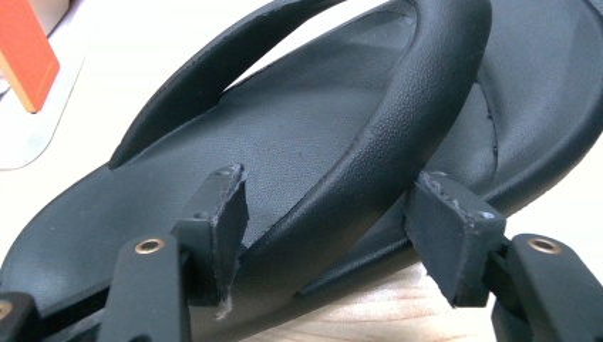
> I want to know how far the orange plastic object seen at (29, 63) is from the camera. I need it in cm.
It's roughly 18.0 cm from the lens.
